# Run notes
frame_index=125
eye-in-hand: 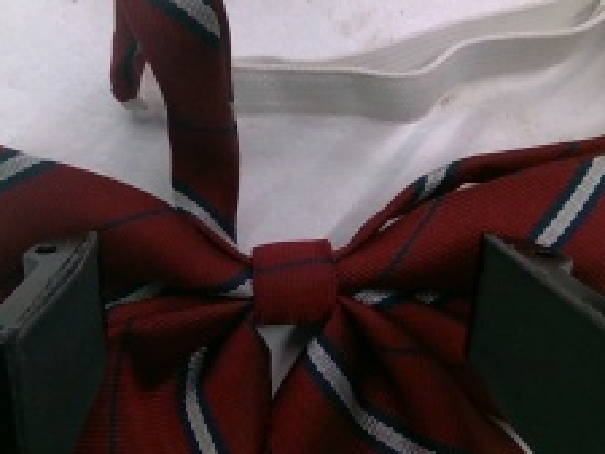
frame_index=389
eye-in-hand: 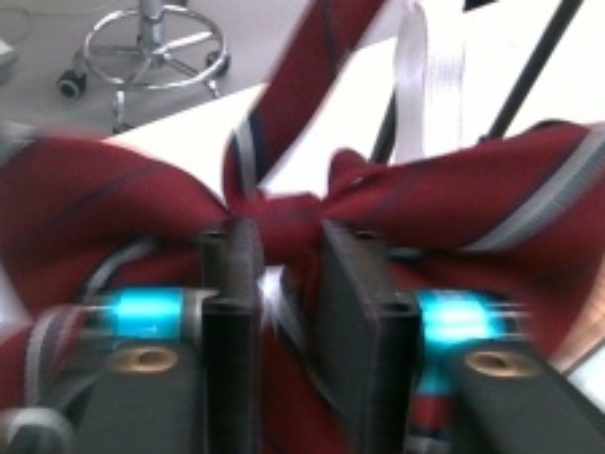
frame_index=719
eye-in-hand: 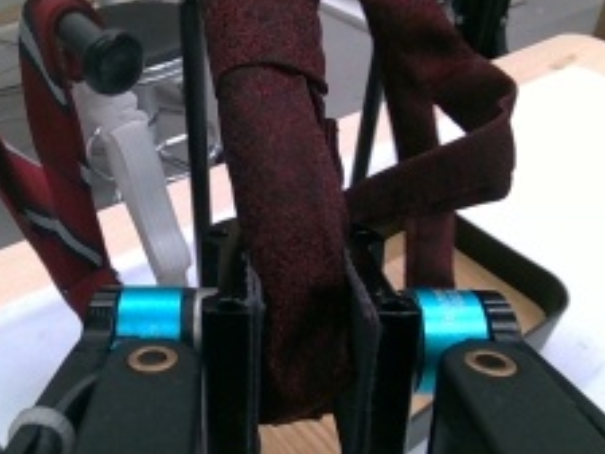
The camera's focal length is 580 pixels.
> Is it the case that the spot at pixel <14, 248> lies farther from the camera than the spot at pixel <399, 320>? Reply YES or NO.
YES
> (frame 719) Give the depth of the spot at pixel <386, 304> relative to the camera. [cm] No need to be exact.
~8cm
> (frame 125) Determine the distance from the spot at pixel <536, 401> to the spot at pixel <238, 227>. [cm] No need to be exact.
~7cm
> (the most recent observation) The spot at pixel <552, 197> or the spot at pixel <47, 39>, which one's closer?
the spot at pixel <47, 39>
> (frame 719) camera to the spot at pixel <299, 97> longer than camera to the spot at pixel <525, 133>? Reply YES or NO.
NO
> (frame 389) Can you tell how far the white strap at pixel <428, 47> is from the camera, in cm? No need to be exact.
~12cm
